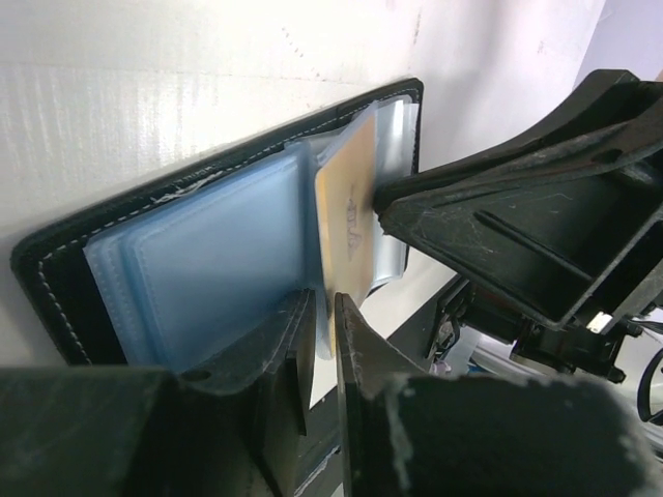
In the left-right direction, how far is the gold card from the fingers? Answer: 0.8 centimeters right.
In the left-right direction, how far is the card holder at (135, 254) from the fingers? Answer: 3.8 centimeters left.
